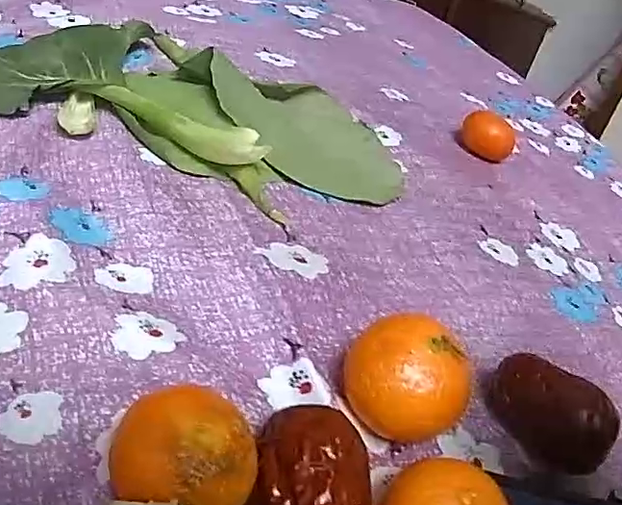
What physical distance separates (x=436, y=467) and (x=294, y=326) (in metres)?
0.07

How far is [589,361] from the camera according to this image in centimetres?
23.4

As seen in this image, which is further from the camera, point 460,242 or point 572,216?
point 572,216

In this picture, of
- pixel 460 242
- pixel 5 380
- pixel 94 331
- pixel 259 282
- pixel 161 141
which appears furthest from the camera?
pixel 460 242

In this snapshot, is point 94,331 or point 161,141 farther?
point 161,141

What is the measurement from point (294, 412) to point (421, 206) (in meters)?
0.17

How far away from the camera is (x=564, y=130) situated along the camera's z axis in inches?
18.48

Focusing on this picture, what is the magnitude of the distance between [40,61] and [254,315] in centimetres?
18.6

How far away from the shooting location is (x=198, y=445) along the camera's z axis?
0.11 m

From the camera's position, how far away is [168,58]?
0.33 m

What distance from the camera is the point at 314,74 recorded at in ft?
1.23

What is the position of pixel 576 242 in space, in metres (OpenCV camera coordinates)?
(0.153, -0.012, 0.316)

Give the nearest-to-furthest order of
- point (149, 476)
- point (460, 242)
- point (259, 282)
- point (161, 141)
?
point (149, 476) < point (259, 282) < point (161, 141) < point (460, 242)

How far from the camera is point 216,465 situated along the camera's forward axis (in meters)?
0.11

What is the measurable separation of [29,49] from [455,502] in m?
0.29

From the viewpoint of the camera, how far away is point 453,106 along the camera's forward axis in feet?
1.36

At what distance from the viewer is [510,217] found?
12.01 inches

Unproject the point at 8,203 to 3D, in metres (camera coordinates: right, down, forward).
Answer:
(-0.103, -0.021, 0.187)

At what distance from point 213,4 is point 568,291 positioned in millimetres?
341

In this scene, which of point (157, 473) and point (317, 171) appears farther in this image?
point (317, 171)

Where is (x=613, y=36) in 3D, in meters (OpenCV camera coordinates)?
(0.845, -0.617, 1.389)

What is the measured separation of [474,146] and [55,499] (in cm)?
31.0

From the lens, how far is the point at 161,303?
173mm
